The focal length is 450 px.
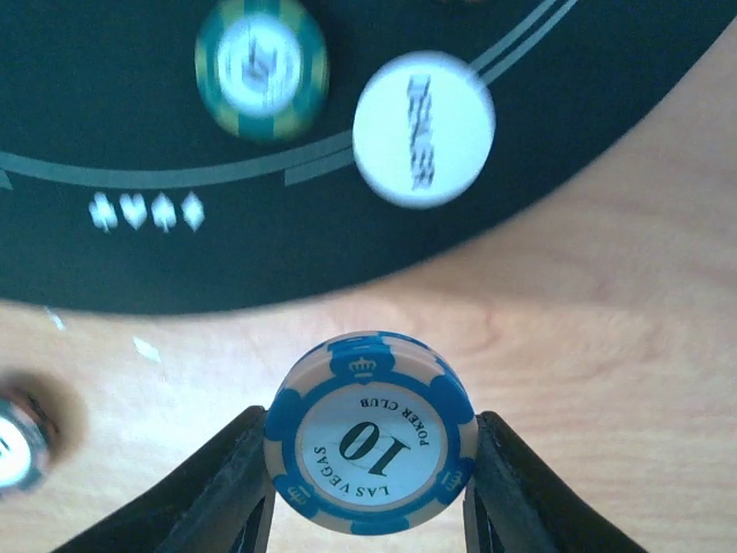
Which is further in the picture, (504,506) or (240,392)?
(240,392)

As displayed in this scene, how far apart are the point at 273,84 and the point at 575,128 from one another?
102 mm

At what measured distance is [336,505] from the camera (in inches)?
3.21

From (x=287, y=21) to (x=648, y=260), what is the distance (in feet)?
0.485

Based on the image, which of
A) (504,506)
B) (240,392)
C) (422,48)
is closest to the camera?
(504,506)

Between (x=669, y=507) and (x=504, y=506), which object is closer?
(x=504, y=506)

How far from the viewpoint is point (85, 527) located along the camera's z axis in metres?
0.181

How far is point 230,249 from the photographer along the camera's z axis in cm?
16.3

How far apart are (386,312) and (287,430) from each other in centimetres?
9.2

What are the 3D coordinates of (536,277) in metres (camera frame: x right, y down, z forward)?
(0.061, 0.001, 0.164)

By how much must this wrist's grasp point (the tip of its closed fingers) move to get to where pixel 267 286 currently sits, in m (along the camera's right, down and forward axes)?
(-0.038, -0.030, 0.069)

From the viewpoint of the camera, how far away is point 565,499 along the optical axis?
0.194 ft

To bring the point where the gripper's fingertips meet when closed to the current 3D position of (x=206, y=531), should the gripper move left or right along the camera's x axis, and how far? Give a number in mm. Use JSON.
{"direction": "left", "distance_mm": 20}

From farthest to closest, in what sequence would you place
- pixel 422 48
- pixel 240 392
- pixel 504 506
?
pixel 240 392, pixel 422 48, pixel 504 506

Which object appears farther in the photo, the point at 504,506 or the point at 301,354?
the point at 301,354

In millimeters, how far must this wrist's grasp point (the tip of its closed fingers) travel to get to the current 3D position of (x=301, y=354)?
79

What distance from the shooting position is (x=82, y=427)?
17.6 centimetres

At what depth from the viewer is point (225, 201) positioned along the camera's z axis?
0.161 meters

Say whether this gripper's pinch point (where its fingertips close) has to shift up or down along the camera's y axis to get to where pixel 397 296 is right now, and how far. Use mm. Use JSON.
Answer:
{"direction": "up", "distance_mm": 26}

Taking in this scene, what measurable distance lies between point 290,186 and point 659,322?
0.472 feet

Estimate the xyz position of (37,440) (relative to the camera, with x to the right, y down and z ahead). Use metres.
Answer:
(-0.121, 0.060, 0.163)

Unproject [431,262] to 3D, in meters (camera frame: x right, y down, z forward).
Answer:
(0.023, -0.005, 0.164)

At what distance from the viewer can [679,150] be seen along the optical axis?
6.19 inches

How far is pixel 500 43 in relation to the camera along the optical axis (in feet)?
0.497

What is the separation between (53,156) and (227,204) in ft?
0.212

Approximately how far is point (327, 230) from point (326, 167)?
0.022m

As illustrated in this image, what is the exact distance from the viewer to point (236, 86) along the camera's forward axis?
0.454 ft
